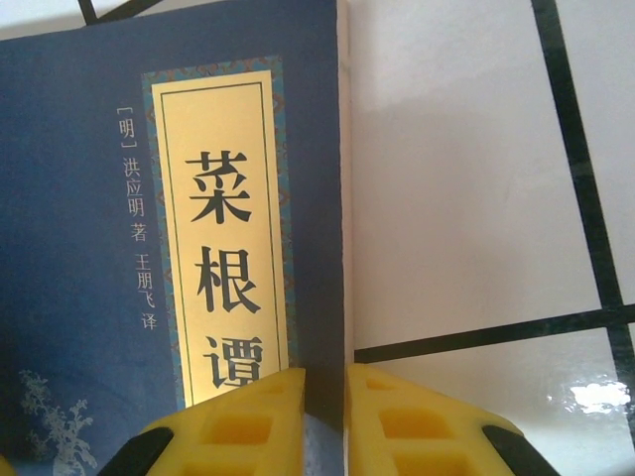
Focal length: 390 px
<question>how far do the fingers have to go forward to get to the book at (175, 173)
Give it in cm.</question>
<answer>2.2 centimeters</answer>
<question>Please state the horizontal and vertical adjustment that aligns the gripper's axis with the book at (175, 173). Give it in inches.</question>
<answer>left 1.4 inches, up 1.8 inches</answer>
